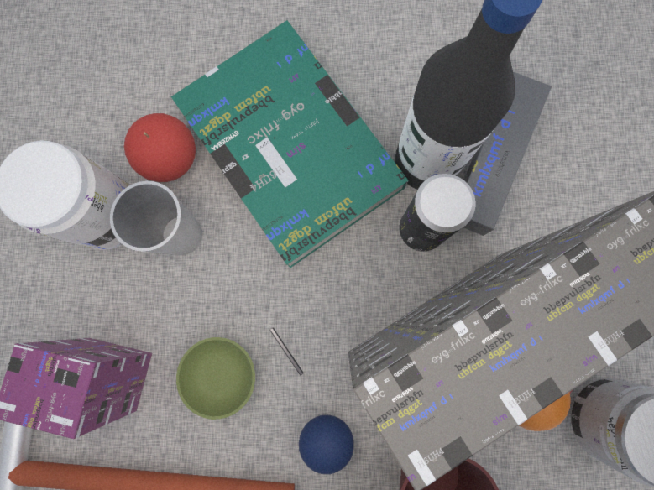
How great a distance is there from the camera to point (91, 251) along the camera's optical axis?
57.6 centimetres

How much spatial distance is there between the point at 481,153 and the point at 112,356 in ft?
1.41

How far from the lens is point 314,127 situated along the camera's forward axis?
21.75 inches

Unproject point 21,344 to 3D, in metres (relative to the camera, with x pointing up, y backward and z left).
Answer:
(-0.087, -0.436, 0.268)

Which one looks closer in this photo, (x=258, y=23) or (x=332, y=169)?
(x=332, y=169)

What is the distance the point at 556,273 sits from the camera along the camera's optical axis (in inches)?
10.36

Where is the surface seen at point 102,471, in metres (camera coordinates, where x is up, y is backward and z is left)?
(-0.237, -0.521, 0.236)

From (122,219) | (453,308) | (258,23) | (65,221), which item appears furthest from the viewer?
(258,23)

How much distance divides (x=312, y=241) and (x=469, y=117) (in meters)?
0.22

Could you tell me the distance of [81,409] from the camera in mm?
422

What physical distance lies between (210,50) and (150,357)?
0.37 m

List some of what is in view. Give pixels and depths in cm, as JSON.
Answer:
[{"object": "bottle", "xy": [464, 90], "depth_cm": 35.8}, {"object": "ball", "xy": [326, 444], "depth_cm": 48.3}, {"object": "jar", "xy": [59, 194], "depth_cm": 44.5}, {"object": "cup", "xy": [154, 221], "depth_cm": 54.5}]

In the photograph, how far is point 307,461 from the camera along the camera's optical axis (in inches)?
19.29

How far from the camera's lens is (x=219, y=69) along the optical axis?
1.858 ft

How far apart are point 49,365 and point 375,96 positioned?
44.1cm

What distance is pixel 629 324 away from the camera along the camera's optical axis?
0.26m

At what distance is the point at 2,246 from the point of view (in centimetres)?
58.1

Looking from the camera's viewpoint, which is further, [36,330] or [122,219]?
[36,330]
